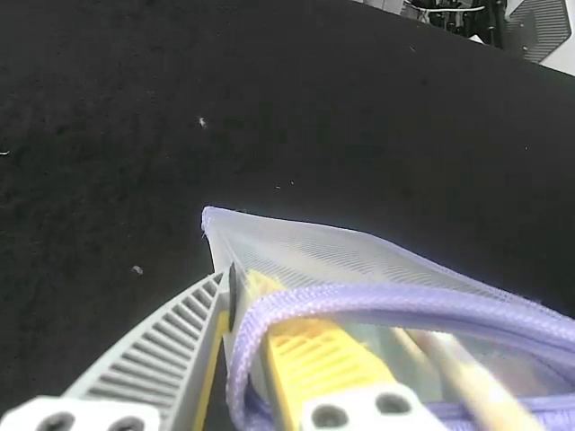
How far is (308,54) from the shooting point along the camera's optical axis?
0.35m

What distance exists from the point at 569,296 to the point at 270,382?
0.32 m

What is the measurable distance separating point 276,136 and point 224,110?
4.5 centimetres

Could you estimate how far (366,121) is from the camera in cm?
34.1

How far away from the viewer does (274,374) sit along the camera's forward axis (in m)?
0.09

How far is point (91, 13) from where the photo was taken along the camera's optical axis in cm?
33.5

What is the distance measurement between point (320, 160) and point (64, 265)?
19.5 centimetres

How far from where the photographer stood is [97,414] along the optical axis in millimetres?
69

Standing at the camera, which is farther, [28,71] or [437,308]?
[28,71]

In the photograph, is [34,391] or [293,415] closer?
[293,415]

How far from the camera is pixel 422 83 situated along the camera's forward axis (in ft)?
1.19

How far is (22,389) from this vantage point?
0.777 feet

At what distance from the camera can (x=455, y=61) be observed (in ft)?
1.25

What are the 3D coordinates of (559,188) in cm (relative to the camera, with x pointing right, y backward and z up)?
(24.2, -35.1, 1.9)

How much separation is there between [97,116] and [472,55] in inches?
13.20

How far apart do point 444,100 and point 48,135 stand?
0.32 m

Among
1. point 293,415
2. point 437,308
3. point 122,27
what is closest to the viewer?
point 293,415

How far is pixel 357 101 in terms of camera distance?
13.64 inches

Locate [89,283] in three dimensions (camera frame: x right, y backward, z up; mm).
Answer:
(-120, -263, -47)

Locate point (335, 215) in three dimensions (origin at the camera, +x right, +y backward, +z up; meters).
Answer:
(0.044, -0.308, -0.004)

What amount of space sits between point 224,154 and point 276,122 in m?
0.05

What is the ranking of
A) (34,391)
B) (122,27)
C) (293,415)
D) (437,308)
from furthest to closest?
(122,27) → (34,391) → (437,308) → (293,415)

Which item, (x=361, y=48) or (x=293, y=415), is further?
(x=361, y=48)
